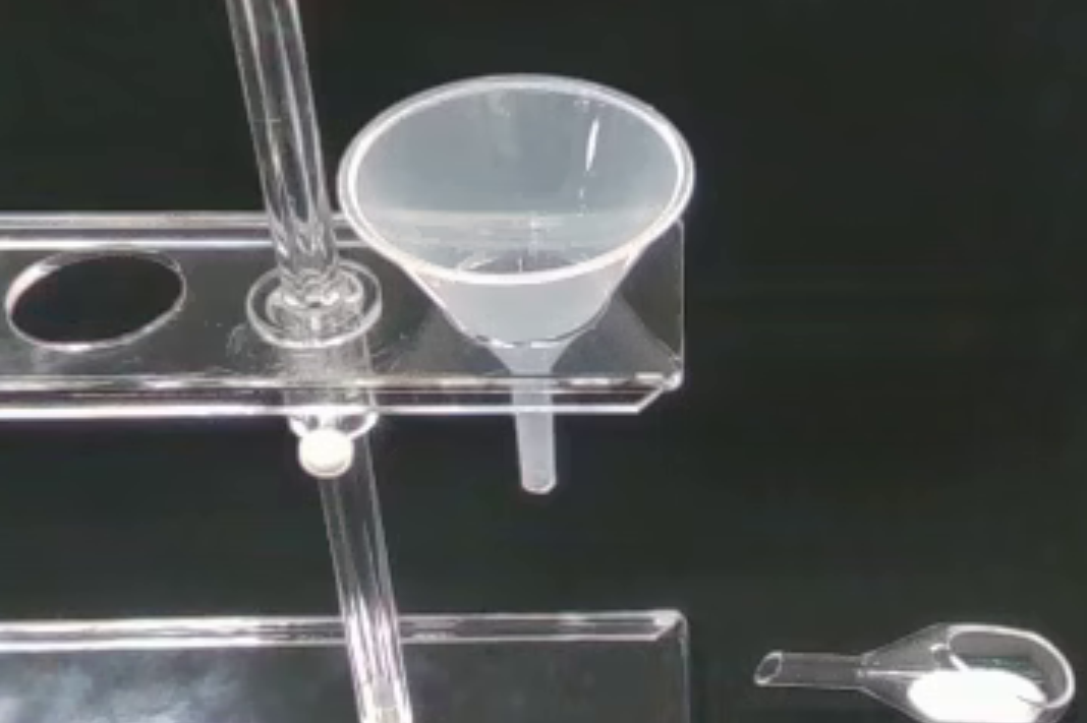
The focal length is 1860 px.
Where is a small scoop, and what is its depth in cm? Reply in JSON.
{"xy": [941, 678], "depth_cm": 62.8}
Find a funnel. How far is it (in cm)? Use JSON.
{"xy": [520, 215], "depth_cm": 51.2}
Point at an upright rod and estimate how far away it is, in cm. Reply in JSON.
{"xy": [291, 135], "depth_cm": 46.1}
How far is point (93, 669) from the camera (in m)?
0.632
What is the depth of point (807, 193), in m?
0.855
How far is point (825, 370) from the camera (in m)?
0.760
